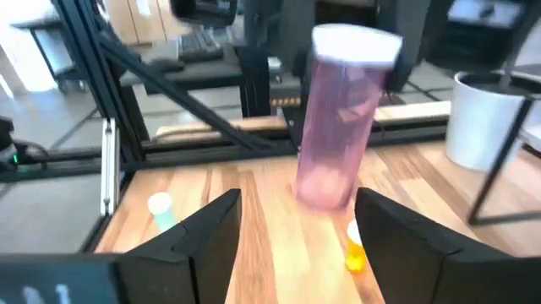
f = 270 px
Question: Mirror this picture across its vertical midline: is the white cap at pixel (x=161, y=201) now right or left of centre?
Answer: right

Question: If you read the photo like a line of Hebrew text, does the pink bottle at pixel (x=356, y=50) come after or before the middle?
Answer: before

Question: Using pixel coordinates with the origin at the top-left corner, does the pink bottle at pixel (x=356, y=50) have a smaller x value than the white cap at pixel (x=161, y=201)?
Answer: no

